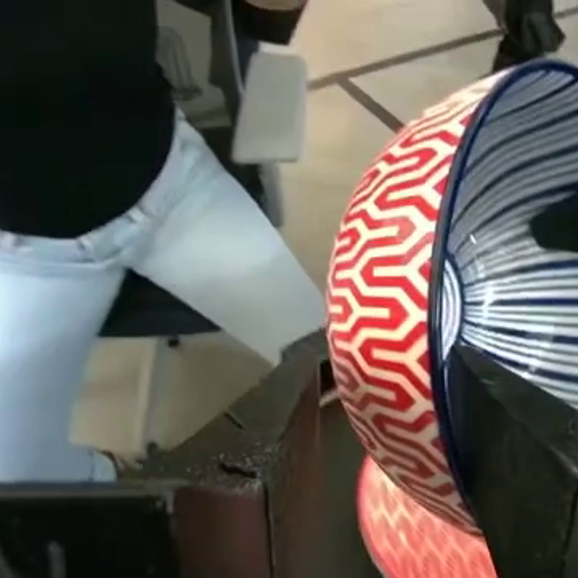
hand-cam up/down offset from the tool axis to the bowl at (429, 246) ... 3 cm up
